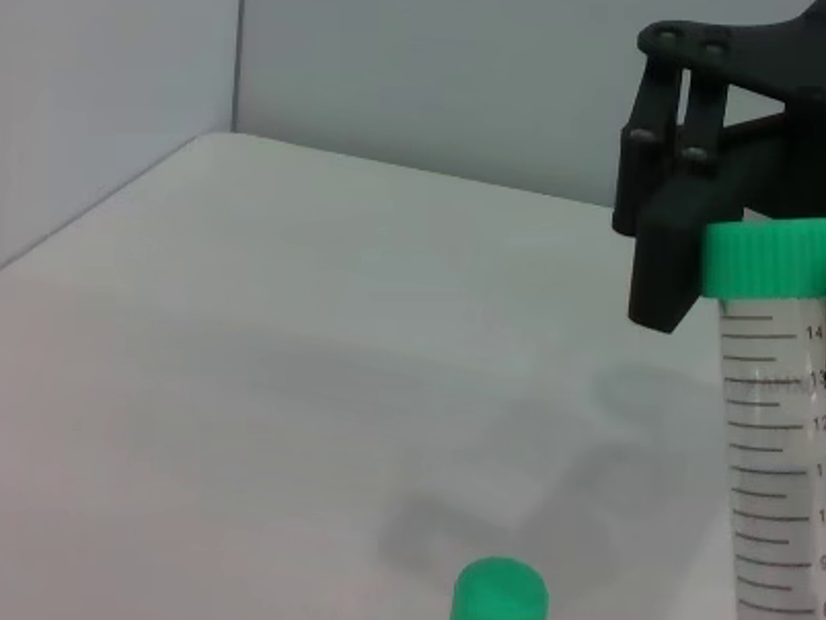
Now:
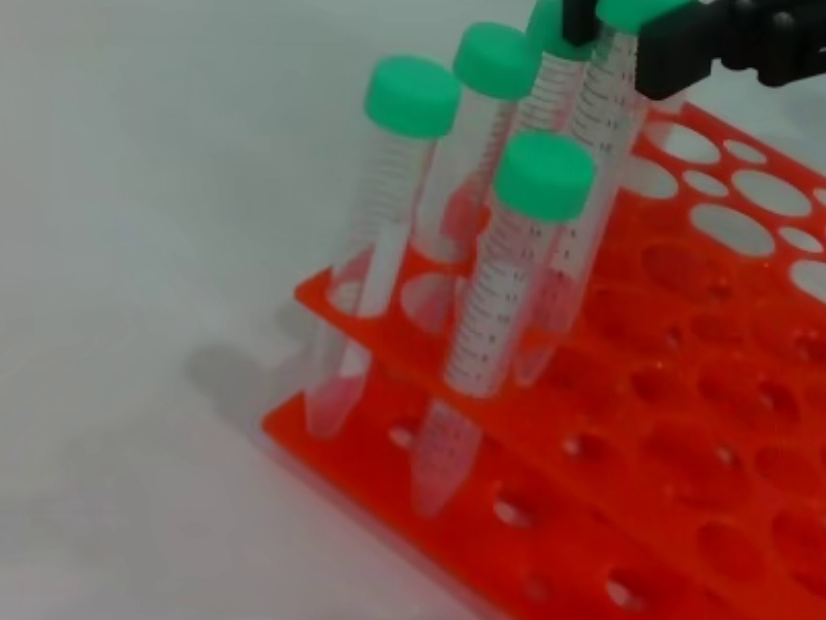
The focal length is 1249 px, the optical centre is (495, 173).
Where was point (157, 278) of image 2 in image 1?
out of view
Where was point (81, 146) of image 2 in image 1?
out of view
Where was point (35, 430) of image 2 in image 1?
out of view
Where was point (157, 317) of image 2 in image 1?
out of view
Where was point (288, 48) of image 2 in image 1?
out of view
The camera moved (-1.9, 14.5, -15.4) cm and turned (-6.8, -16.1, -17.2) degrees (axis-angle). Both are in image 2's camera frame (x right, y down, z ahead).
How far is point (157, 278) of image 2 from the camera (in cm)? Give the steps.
Match in image 1: out of view, so can't triangulate
Estimated depth ≈ 38.0 cm
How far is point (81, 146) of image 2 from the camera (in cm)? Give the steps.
Match in image 1: out of view, so can't triangulate
Estimated depth ≈ 42.5 cm
